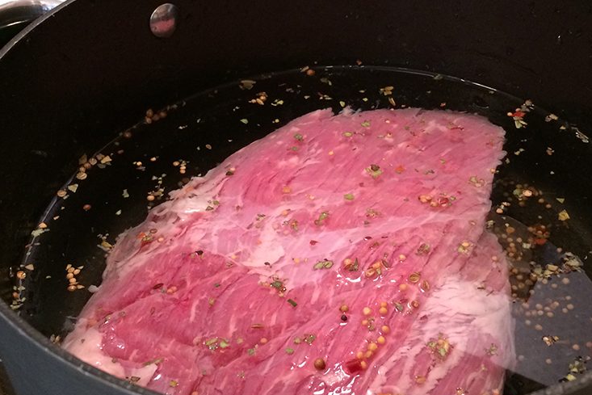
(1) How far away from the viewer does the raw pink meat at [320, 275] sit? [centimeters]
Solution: 46.3 centimeters
